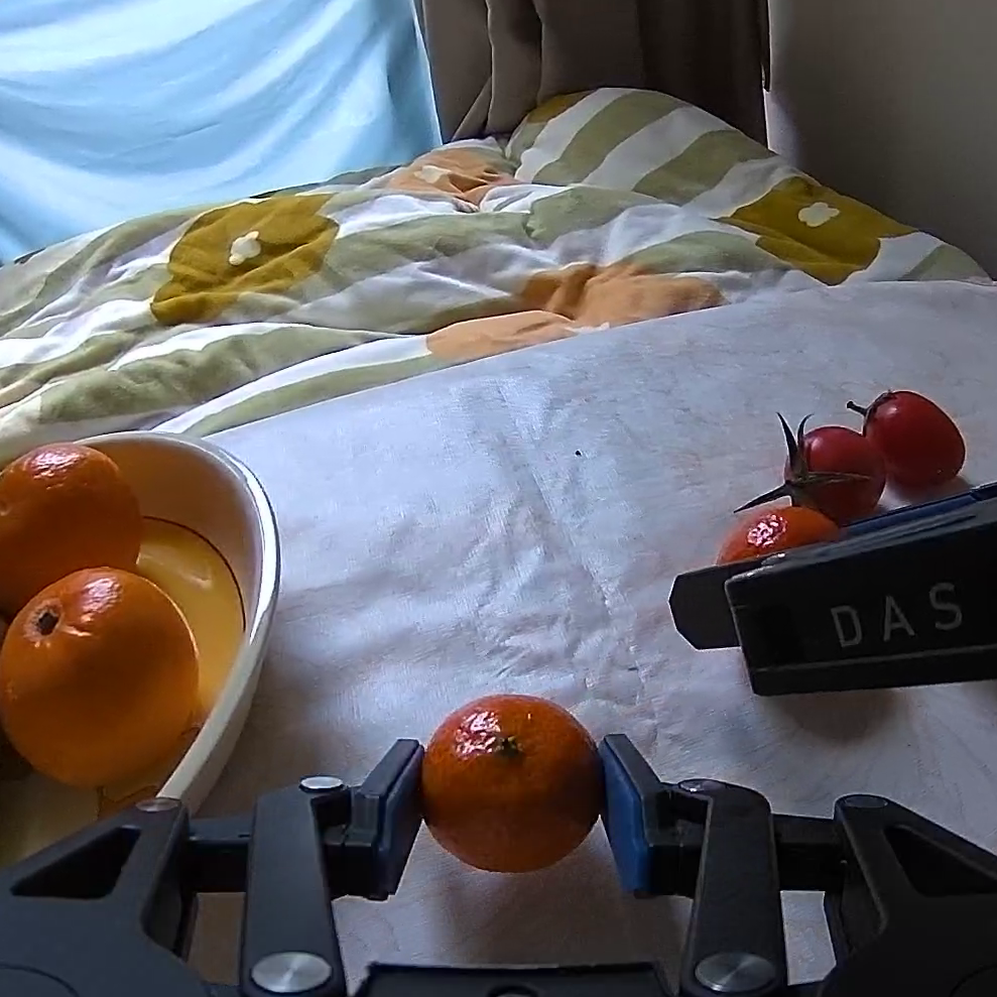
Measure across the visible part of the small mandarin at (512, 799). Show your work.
Real size ≈ 3.4 cm
Edge pixels: (512, 695), (512, 873)
Apparent size = 873 - 695 = 178 px
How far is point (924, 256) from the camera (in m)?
0.630
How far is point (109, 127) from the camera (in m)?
1.073
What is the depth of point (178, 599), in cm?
22.4
